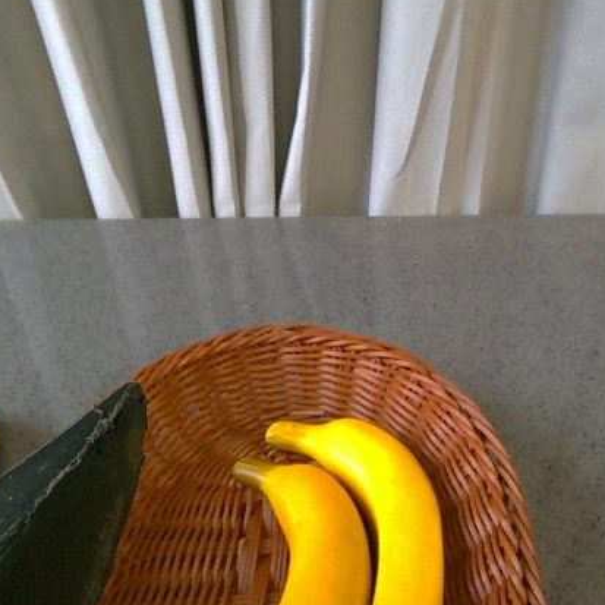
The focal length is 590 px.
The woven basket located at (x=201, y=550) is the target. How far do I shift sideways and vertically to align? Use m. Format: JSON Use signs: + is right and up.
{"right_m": -0.082, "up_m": -0.214}

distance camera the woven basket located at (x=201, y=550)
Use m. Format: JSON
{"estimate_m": 0.309}

